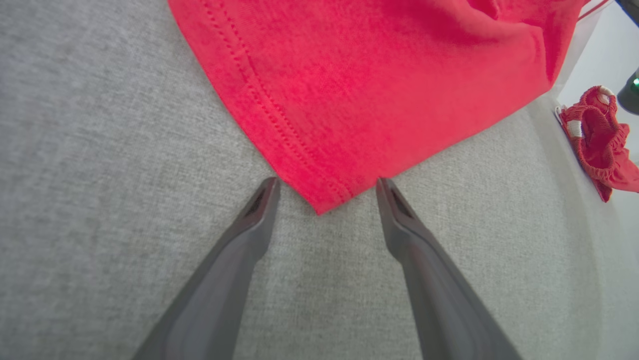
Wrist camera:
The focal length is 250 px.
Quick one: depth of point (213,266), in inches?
2.5
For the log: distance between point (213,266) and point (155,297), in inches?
0.9
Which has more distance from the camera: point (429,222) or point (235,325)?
point (429,222)
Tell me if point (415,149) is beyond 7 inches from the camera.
nope
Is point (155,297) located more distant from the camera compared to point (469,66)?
nope
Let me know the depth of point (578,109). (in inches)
12.3
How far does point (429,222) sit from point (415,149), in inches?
1.6
